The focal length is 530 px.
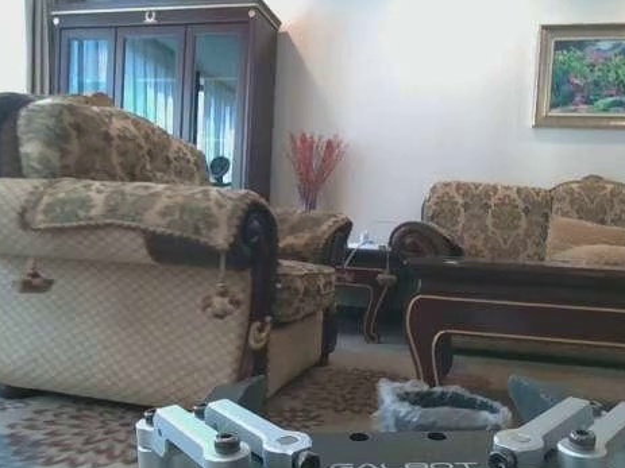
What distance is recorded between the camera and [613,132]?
321.7 cm

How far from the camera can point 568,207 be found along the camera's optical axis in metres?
3.032

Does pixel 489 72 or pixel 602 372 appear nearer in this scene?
pixel 602 372

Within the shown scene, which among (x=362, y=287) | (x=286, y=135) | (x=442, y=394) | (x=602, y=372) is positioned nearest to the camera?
(x=442, y=394)

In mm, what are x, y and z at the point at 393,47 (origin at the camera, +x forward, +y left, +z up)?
(3640, -551, 1259)

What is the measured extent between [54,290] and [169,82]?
2.413 meters

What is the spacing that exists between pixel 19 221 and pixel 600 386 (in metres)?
2.103

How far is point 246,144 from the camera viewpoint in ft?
11.392

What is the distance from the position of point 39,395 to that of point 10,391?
3.47 inches

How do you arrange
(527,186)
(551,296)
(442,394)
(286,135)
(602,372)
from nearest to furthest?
1. (442,394)
2. (551,296)
3. (602,372)
4. (527,186)
5. (286,135)

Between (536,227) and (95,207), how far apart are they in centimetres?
248.2

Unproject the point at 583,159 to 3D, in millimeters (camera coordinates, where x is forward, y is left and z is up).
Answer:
(3262, -1718, 473)

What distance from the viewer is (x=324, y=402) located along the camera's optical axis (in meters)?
1.748

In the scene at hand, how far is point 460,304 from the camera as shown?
142.8 cm

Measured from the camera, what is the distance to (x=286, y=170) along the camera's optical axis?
3821mm

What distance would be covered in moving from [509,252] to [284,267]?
1.730 metres

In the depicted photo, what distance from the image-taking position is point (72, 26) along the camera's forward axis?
3886mm

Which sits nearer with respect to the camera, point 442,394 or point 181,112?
point 442,394

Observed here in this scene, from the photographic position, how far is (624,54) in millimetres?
3209

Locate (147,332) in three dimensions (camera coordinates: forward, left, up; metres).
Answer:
(1.503, 0.455, -0.275)

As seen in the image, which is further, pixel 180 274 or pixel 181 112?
pixel 181 112

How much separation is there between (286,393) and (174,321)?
55.0 cm

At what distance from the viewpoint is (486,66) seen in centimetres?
345.8
